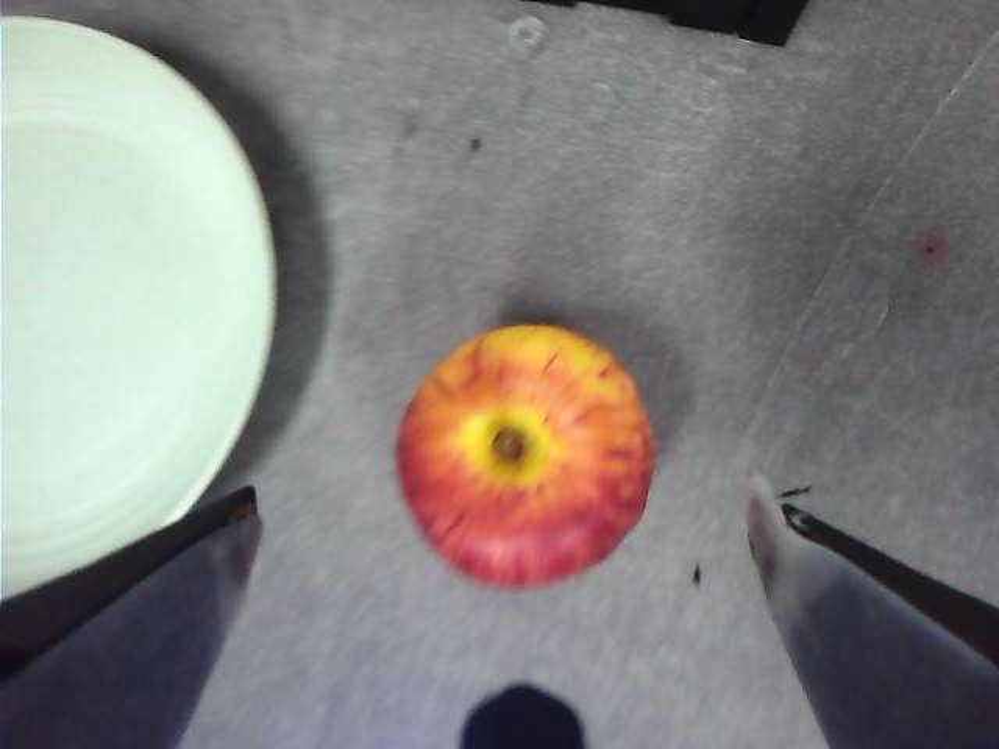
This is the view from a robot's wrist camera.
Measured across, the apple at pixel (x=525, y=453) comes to 0.065 m.
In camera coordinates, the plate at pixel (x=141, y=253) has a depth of 0.248 m.
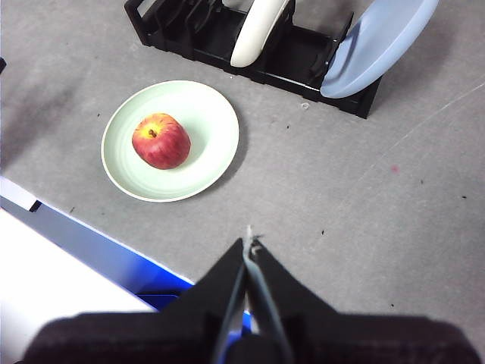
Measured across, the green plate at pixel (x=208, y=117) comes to 0.195 m.
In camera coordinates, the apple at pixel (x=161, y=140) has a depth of 0.437 m.
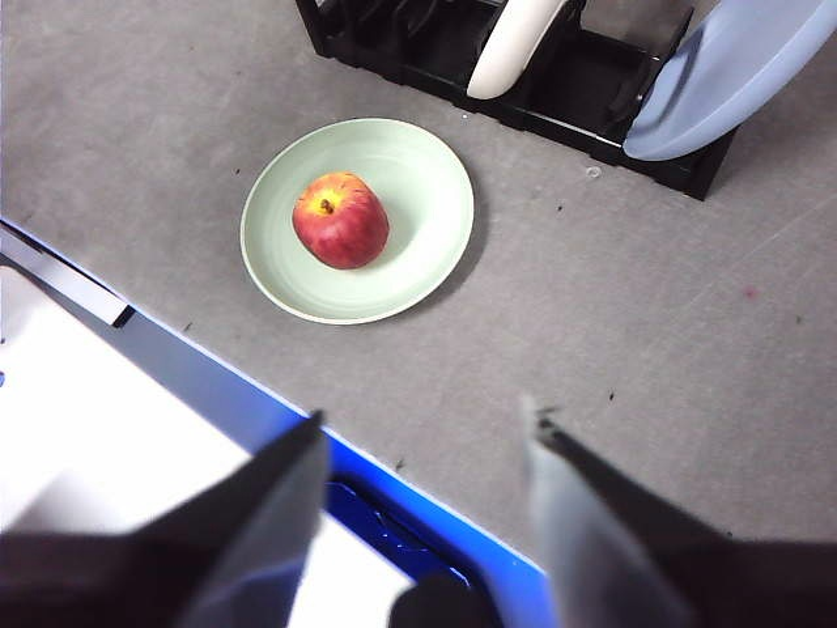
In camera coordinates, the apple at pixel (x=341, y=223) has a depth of 0.442 m.
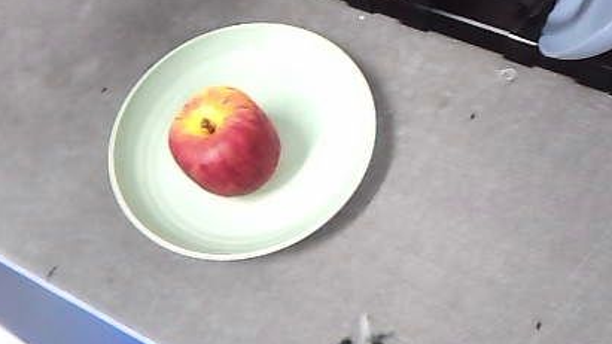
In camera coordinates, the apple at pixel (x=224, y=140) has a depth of 0.441 m.
